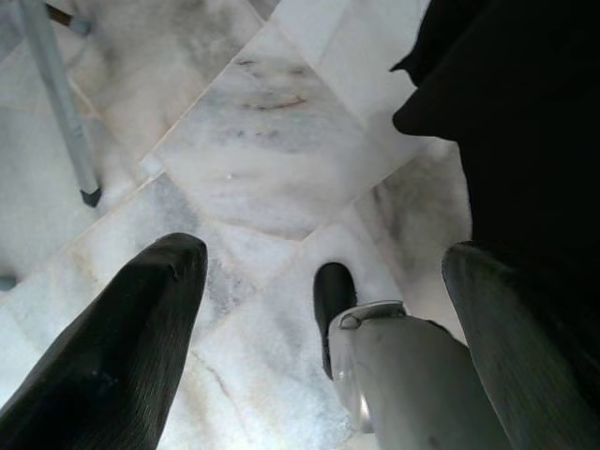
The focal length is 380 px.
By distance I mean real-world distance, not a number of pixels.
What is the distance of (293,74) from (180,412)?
0.612m

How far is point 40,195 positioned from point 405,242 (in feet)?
2.087

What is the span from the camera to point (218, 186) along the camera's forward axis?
0.656 metres

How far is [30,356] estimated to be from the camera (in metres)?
0.637

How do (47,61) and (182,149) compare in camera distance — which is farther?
(182,149)

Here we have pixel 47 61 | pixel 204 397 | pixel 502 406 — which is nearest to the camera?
pixel 502 406

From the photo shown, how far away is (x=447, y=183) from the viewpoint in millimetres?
654

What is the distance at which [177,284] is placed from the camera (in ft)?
0.249

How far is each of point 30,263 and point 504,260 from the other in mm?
767

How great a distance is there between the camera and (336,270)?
632 millimetres

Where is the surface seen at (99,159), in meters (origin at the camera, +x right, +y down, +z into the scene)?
(-0.355, -0.113, 0.657)

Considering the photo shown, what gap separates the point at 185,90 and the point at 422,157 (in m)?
0.434

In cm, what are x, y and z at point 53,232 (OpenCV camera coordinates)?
(-43.1, 1.3, 65.0)

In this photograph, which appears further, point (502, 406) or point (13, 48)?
point (13, 48)

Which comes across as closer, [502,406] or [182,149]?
[502,406]

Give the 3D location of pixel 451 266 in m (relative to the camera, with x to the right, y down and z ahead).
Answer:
(0.038, 0.011, 0.097)

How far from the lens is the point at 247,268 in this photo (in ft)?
2.116

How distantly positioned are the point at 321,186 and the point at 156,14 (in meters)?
0.433

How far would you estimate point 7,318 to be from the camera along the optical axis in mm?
641

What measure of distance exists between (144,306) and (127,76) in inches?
28.56

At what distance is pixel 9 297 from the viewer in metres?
0.644

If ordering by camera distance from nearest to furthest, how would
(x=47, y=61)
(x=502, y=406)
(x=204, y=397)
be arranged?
(x=502, y=406) < (x=47, y=61) < (x=204, y=397)

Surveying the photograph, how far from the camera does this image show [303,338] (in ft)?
2.084
